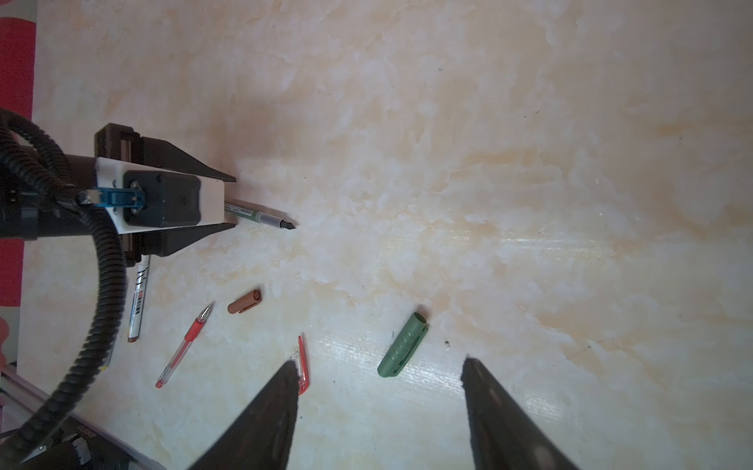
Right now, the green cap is 12.1 cm from the gripper tips.
